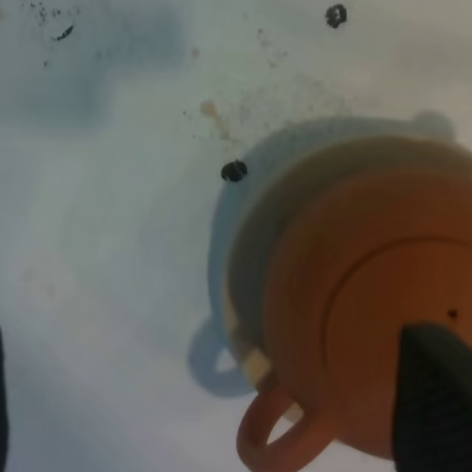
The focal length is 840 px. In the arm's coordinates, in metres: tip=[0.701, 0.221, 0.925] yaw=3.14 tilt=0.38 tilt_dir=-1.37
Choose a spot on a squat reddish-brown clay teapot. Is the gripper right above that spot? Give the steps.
Squat reddish-brown clay teapot: pixel (395, 247)
Spot straight below the gripper: (231, 219)
Offset right in the picture ≈ 0.045 m
Offset up in the picture ≈ -0.001 m
Picture right, in the arm's axes = (cos(yaw), sin(yaw)) = (cos(3.14), sin(3.14)) = (-1.000, 0.002)
Picture up, in the arm's axes = (-sin(yaw), cos(yaw)) = (-0.002, -1.000)
Move = offset right × picture right + offset up × picture up = 0.045 × (-1.000, 0.002) + (-0.001) × (-0.002, -1.000) = (-0.045, 0.001) m
New position = tip + move = (0.701, 0.221) + (-0.045, 0.001) = (0.656, 0.222) m
Length of the move = √((-0.045)² + 0.001²) = 0.045 m
Lined up (within 0.02 m)? 0.045 ≥ 0.02, so no
